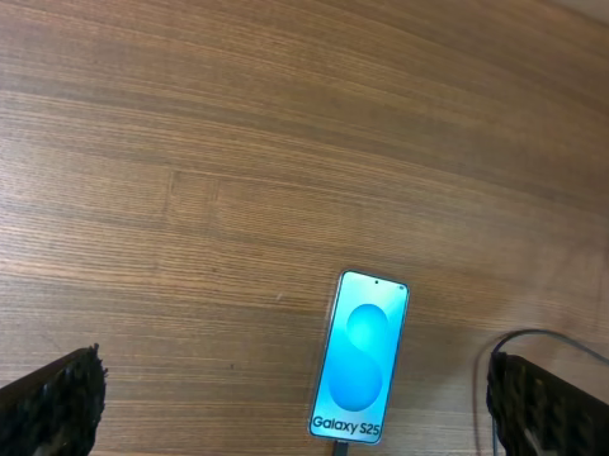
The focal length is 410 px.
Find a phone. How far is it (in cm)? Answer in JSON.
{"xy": [369, 308], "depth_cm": 37.2}
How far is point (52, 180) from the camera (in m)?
0.313
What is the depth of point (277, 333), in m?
0.353
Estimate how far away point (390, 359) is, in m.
0.373
